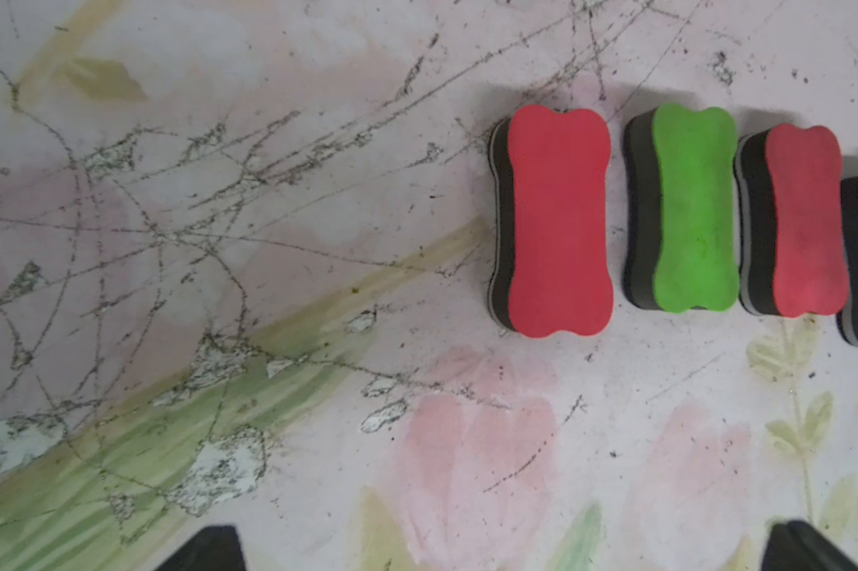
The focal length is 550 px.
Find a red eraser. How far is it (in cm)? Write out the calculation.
Location: (549, 151)
Opposite edges: (498, 221), (605, 221)
Span in pixels = 605 - 498 = 107 px
True span ≈ 3.6 cm
Distance from the camera = focal length · true span / span in pixels = 550 · 3.6 / 107 = 18.5 cm
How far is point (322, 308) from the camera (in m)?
0.177
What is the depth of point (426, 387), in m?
0.187
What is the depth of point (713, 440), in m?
0.224
